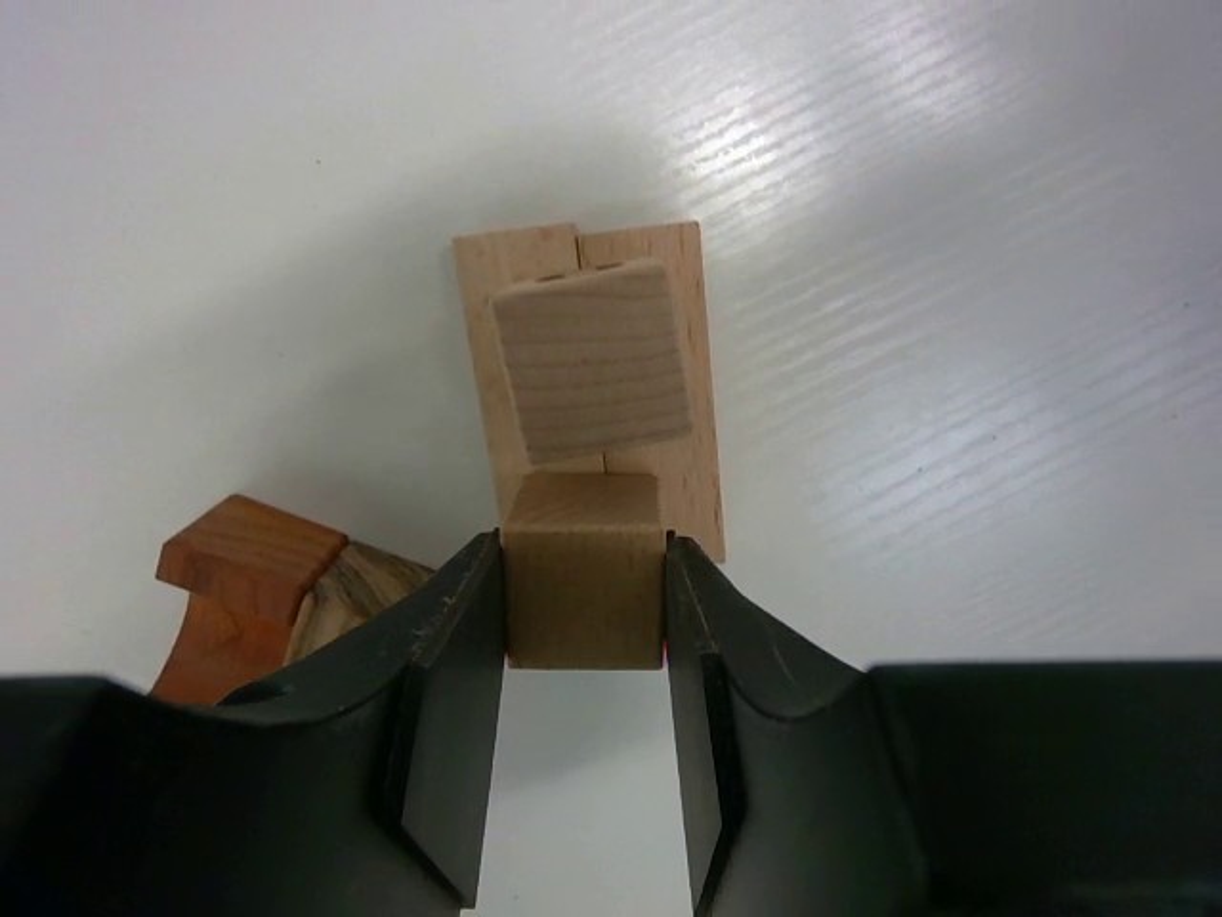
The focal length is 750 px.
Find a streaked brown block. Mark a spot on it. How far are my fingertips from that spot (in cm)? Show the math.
Where the fingertips would meet: at (584, 553), depth ≈ 14.9 cm
Streaked brown block: at (583, 535), depth ≈ 13.3 cm
Forward = object depth - fingertip depth = 13.3 - 14.9 = -1.6 cm
Right of the fingertips ≈ 0.1 cm
Down from the fingertips ≈ -0.5 cm
Distance = √(forward² + right² + down²) = √((-1.6)² + 0.1² + (-0.5)²) = 1.7 cm
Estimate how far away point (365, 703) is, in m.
0.066
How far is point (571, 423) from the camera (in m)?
0.130
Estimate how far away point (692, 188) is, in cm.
15.8
